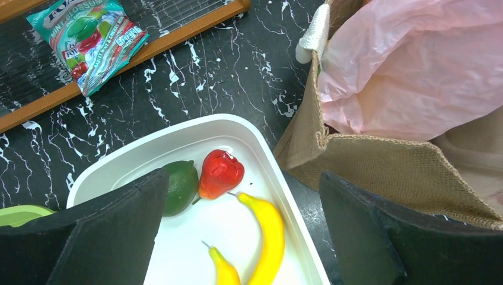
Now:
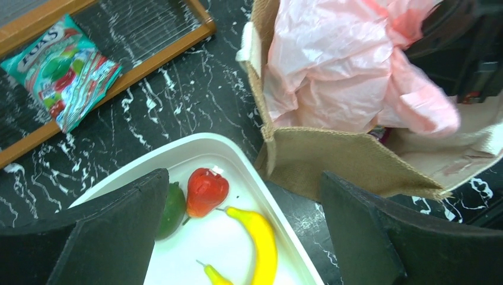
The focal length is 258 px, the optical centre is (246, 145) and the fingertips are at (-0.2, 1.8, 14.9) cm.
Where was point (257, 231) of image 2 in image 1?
[267, 220]
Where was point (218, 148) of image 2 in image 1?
[238, 131]
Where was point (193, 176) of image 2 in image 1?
[209, 156]
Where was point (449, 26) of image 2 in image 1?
out of view
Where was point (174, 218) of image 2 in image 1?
[186, 196]
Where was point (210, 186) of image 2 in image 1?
[226, 169]
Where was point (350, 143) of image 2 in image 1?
[402, 150]
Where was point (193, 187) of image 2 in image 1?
[208, 168]
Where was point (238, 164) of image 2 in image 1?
[257, 150]
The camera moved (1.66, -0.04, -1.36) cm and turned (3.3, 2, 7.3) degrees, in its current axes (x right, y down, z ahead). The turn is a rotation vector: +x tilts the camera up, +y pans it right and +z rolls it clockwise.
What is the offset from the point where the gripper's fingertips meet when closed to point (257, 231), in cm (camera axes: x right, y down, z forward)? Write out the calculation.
Same point in image 1: (267, 220)
Lens distortion: small
With the camera's turn undone = (267, 220) rotated by (-3.3, -2, -7.3) degrees = (269, 233)
Shift in x = 269 − 257 = 12 px
Pixels from centre = 269 − 246 = 23 px
Depth = (focal length × move right − pixels from centre × move ahead) / shift = (258 × 1.66 − 23 × (-1.36)) / 12 = (428.28 − (-31.28)) / 12 = 459.56 / 12 = 38.3 cm
Right of the camera = (x − centre x) × depth / focal length = (257 − 246) × 38.3 / 258 = 1.6 cm
Down from the camera = (y − centre y) × depth / focal length = (231 − 145) × 38.3 / 258 = 12.8 cm
From the fingertips = (right, down, depth) − fingertips = (1.6, 12.8, 38.3) − (-0.2, 1.8, 14.9) = (1.8, 11.0, 23.4) cm
Between the fingers? no
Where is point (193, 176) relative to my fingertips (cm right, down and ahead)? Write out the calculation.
Same point in image 1: (209, 156)
Lens distortion: small
With the camera's turn undone = (209, 156) rotated by (-3.3, -2, -7.3) degrees = (202, 176)
Shift in x = 202 − 193 = 9 px, too small to triangulate
Depth by eye ≈ 37.3 cm
Right of the camera = (x − centre x) × depth / focal length = (193 − 246) × 37.3 / 258 = -7.7 cm
Down from the camera = (y − centre y) × depth / focal length = (176 − 145) × 37.3 / 258 = 4.5 cm
From the fingertips = (right, down, depth) − fingertips = (-7.7, 4.5, 37.3) − (-0.2, 1.8, 14.9) = (-7.5, 2.7, 22.4) cm
Between the fingers? no
